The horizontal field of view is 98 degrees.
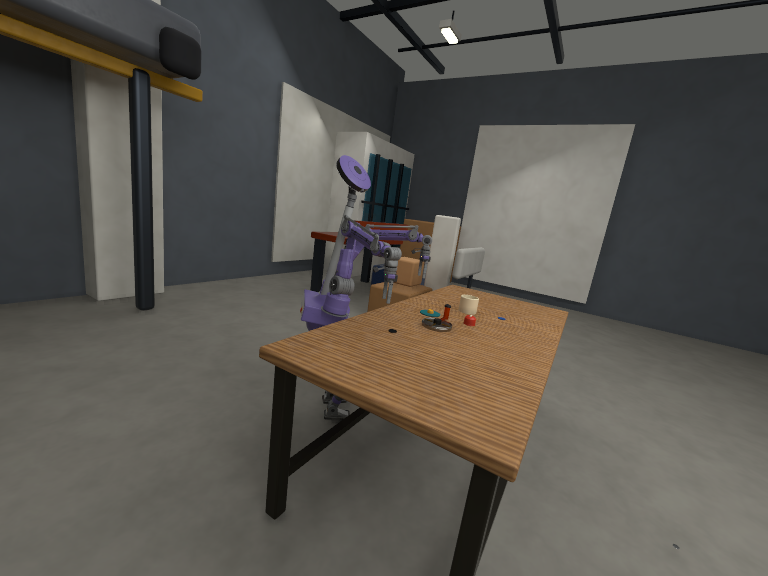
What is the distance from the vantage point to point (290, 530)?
147.9cm

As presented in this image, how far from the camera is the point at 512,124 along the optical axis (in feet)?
22.453

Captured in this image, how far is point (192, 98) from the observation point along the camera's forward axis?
11.887 feet

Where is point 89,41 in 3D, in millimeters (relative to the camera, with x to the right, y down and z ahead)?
(-2437, -2040, 2789)

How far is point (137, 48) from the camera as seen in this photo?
2870 millimetres

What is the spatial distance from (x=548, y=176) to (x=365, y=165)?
11.634 feet

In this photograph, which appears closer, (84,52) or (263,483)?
(263,483)

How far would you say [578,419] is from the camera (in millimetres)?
2700

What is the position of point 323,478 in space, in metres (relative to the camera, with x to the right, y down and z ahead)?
(-0.320, 1.007, 1.781)

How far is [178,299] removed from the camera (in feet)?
13.795

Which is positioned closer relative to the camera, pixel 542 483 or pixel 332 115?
pixel 542 483

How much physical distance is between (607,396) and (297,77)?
20.783 ft

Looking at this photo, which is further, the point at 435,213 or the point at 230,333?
the point at 435,213

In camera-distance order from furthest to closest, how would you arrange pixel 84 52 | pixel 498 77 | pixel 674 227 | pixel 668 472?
pixel 498 77 > pixel 674 227 > pixel 84 52 > pixel 668 472

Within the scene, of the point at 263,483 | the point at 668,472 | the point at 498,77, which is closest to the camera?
the point at 263,483

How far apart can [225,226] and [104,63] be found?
247.6cm

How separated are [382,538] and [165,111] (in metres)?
5.046

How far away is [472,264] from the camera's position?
13.078ft

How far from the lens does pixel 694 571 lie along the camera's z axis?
60.84 inches

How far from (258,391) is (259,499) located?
968 mm

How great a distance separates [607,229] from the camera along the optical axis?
6.228 m

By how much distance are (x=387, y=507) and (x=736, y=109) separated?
7.506 metres

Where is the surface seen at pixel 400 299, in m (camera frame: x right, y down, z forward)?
(0.206, 0.144, 4.211)
